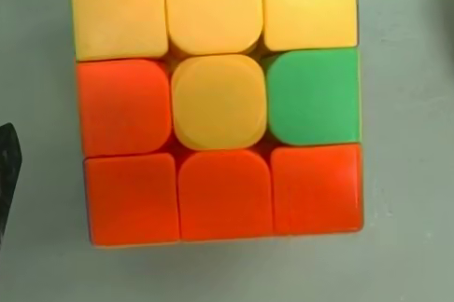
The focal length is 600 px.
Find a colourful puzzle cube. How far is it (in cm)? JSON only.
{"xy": [218, 75], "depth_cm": 11.8}
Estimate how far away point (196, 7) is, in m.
0.12
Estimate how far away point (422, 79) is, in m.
0.17
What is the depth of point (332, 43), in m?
0.12
